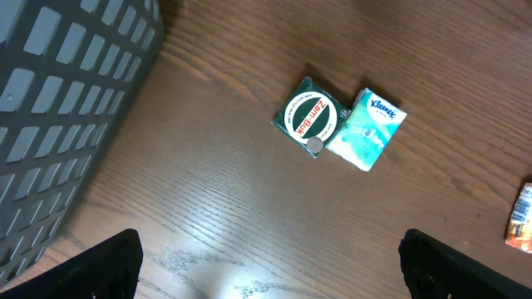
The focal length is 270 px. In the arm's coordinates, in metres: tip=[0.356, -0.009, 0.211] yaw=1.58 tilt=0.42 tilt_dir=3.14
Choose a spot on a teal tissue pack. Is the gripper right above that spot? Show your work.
Teal tissue pack: at (359, 142)
Spot straight below the gripper: (265, 172)
Error right in the image ≈ 0.097 m
Error up in the image ≈ 0.037 m
Image right, in the arm's axes = (cos(yaw), sin(yaw)) = (cos(1.58), sin(1.58)) = (-0.009, 1.000)
Image up, in the arm's axes = (-sin(yaw), cos(yaw)) = (-1.000, -0.009)
Move = error right × image right + error up × image up = 0.097 × (-0.009, 1.000) + 0.037 × (-1.000, -0.009) = (-0.038, 0.097) m
New position = tip + move = (0.356, -0.009) + (-0.038, 0.097) = (0.318, 0.088) m
Distance to move = √((-0.038)² + 0.097²) = 0.104 m
Lined up (within 0.02 m)? 0.104 ≥ 0.02, so no
